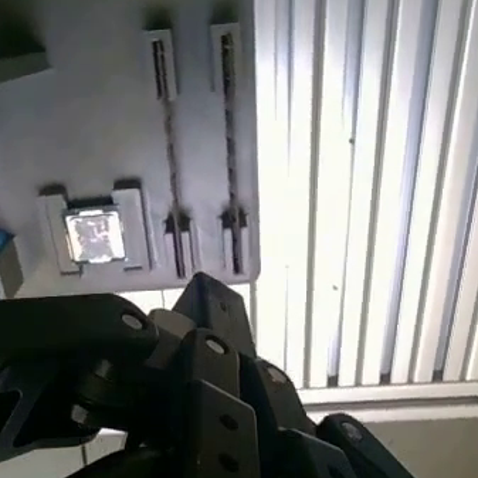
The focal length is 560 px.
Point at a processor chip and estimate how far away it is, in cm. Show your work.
Position in the image: (94, 229)
Edges: (69, 240), (122, 232)
Size in the image = √((122 − 69)² + (240 − 232)²) = 54 px
Physical size ≈ 3.4 cm
Depth = focal length × physical size / size in the image = 560 × 3.4 / 54 = 35.3 cm
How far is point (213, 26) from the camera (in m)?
0.284
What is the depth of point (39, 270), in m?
0.375
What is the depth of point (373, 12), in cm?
30.5
